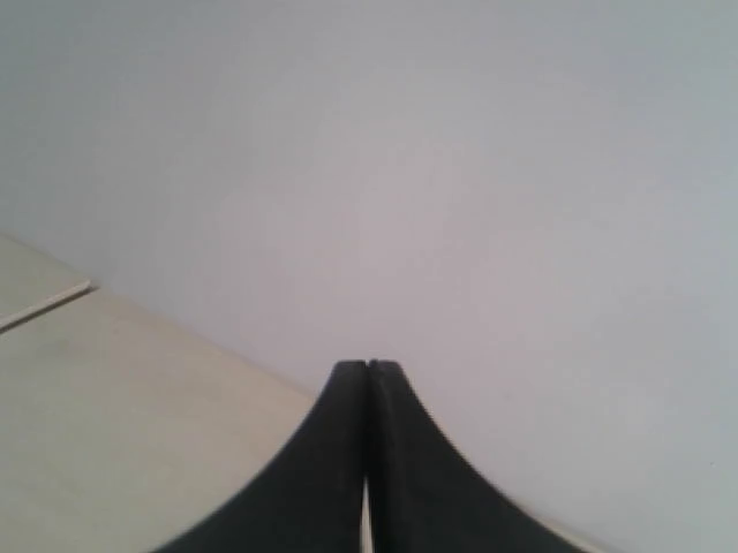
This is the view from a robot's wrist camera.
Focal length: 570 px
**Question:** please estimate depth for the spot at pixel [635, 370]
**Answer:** 61.8 cm

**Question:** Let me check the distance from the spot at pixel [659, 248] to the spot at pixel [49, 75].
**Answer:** 70.1 cm

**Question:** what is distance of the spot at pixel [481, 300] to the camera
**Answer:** 63.1 cm

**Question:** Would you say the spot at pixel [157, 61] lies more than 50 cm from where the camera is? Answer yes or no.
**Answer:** yes

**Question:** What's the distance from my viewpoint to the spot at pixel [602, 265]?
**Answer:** 59.2 cm

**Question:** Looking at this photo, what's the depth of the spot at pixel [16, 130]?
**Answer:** 70.1 cm

